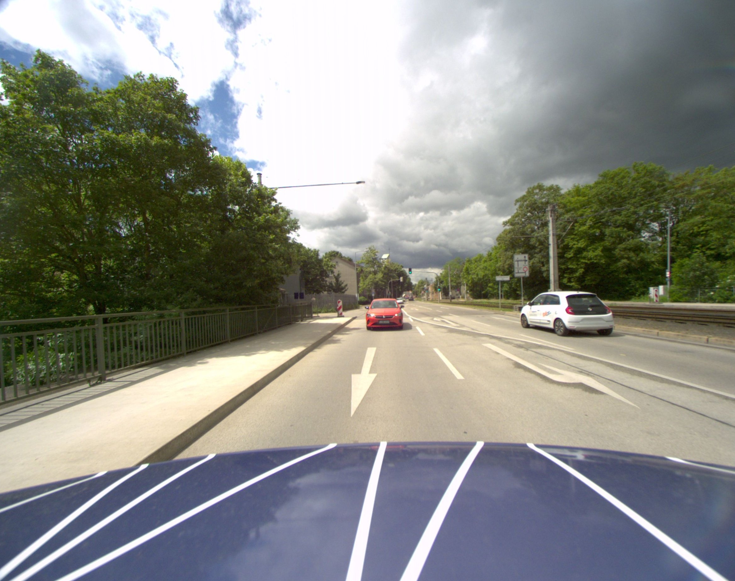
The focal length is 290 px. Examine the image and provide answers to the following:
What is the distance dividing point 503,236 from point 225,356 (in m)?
46.4

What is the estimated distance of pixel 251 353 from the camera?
27.7ft

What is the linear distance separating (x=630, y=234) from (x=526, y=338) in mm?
34786

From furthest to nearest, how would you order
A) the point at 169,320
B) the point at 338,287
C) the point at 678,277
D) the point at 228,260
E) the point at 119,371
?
1. the point at 338,287
2. the point at 678,277
3. the point at 228,260
4. the point at 169,320
5. the point at 119,371

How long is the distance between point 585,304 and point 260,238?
1215 centimetres

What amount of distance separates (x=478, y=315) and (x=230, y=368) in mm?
18304

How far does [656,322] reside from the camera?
1125 cm

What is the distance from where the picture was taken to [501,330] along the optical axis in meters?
12.2

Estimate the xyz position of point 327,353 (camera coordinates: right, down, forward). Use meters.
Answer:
(-1.17, 1.91, 8.62)

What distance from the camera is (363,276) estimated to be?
68609 mm

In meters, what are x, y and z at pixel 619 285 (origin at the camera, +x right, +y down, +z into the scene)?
(31.95, -0.64, 34.38)

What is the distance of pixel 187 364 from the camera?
720 centimetres

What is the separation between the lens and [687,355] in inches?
258

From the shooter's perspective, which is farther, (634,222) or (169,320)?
(634,222)

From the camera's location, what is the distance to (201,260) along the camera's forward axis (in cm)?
1010

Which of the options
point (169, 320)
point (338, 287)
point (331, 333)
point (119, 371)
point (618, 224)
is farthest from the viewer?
point (338, 287)

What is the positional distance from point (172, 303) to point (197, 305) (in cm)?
221

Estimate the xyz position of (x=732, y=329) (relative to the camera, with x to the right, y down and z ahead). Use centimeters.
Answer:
(1212, 128, 871)

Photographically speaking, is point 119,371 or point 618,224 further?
point 618,224

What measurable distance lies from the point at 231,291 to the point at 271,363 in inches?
199

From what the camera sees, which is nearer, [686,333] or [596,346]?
[596,346]

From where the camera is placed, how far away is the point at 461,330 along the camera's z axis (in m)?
12.7

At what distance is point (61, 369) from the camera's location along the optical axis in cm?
555
